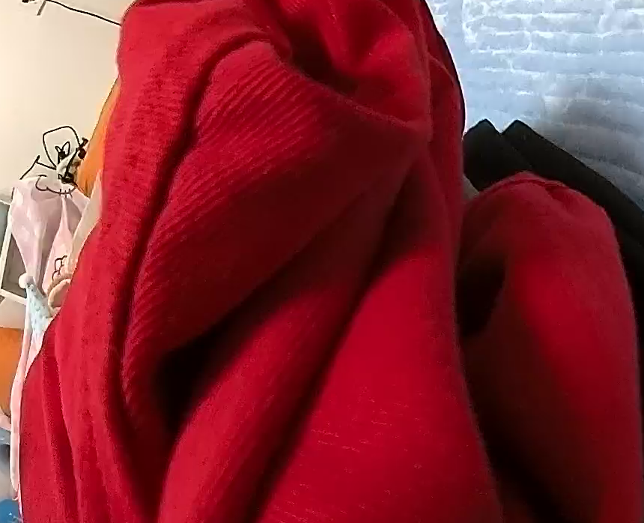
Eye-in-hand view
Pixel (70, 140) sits 43.4 in from the camera.
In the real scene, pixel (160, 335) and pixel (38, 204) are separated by 47.4 in, point to point.
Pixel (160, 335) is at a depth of 2.2 in.
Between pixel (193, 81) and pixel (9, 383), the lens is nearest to pixel (193, 81).
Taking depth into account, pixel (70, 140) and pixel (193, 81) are 50.5 in apart.
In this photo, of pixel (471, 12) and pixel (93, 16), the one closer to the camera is pixel (471, 12).
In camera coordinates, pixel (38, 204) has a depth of 40.1 in.
